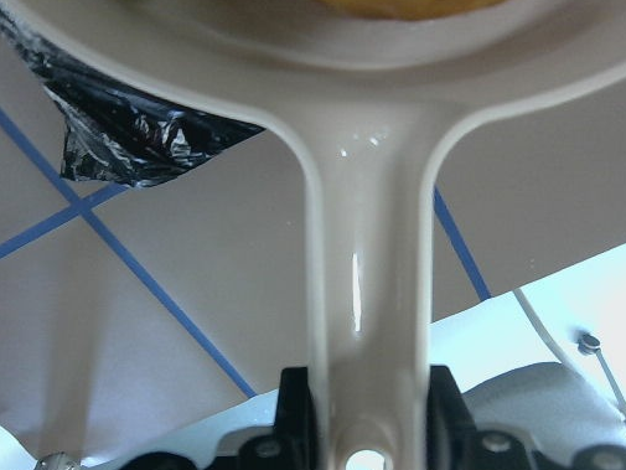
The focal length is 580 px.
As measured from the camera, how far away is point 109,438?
1.885 ft

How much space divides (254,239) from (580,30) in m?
0.318

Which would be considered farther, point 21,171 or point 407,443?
point 21,171

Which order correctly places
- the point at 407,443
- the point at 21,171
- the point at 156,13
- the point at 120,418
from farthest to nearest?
the point at 120,418 → the point at 21,171 → the point at 156,13 → the point at 407,443

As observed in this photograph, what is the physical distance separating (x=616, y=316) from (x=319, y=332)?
1736 millimetres

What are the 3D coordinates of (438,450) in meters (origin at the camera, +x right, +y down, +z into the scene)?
(0.029, 0.050, 0.133)

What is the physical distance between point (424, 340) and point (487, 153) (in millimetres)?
312

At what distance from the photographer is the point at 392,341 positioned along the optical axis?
0.142m

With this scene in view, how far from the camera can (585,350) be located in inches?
65.92

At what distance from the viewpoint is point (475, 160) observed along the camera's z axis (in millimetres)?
427

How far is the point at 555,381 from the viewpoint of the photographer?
3.748 feet

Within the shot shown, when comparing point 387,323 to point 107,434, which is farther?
point 107,434

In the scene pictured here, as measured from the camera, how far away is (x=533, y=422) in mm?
1195

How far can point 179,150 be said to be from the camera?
0.302 metres

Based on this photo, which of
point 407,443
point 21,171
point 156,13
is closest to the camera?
point 407,443

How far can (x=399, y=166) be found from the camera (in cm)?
14.4

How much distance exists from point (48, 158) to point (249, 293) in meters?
0.183

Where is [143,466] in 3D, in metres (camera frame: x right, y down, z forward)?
(-0.030, 0.041, 0.102)

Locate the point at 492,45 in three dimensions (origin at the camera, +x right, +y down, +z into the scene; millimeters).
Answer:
(55, -58, 178)

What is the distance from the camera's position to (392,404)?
141 mm

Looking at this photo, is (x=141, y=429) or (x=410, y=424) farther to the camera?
(x=141, y=429)

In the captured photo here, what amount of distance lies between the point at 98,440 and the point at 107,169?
37.7cm

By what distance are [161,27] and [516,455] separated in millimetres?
150
